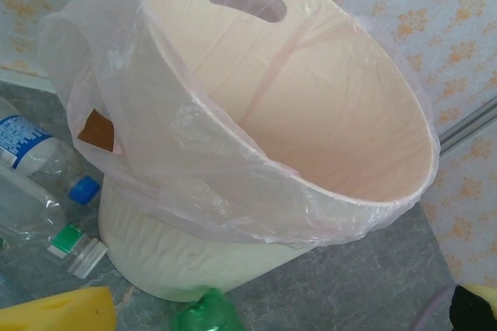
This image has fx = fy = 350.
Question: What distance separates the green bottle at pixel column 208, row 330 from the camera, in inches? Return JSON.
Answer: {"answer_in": 12.8}

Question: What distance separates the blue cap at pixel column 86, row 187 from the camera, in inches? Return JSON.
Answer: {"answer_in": 15.2}

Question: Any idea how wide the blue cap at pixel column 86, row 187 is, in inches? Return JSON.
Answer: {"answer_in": 1.2}

